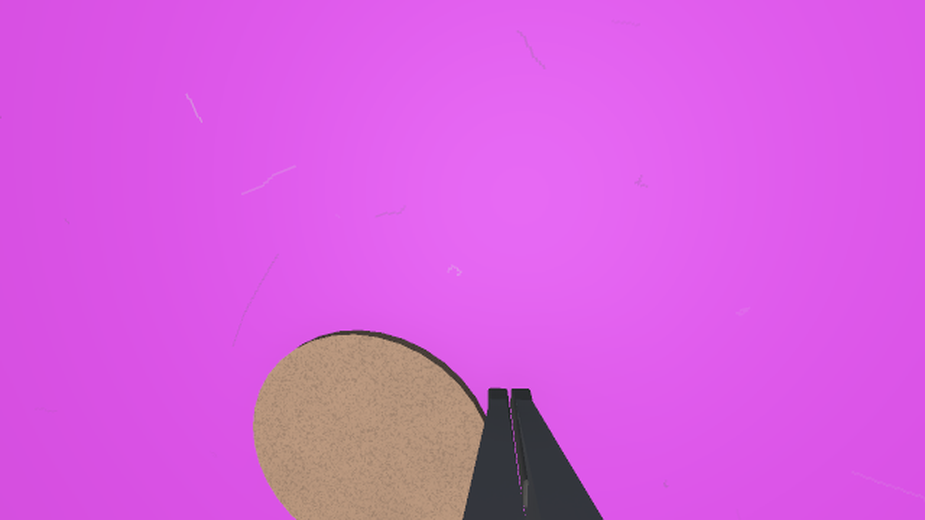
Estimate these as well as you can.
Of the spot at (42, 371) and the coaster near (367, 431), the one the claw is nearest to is the coaster near (367, 431).
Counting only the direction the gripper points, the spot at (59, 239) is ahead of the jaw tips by 1.1 in.
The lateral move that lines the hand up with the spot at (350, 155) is 1.9 in left.
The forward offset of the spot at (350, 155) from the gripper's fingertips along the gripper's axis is 0.4 in.
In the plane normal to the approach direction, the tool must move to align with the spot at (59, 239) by 6.5 in left and 1.8 in up.
